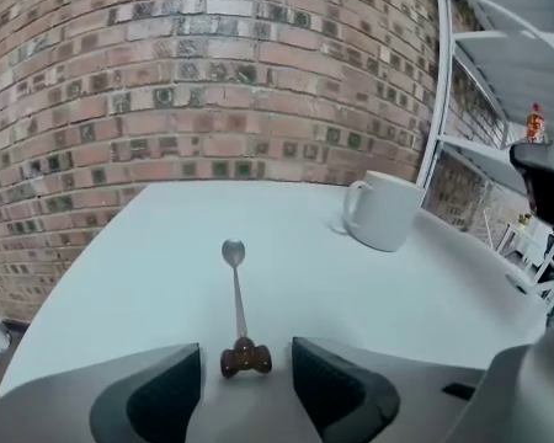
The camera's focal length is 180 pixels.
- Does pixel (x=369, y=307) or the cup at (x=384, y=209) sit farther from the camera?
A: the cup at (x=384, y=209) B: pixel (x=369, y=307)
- A
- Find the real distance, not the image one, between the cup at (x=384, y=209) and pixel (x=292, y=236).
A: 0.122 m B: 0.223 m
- A
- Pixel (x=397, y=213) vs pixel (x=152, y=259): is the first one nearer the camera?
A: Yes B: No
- B
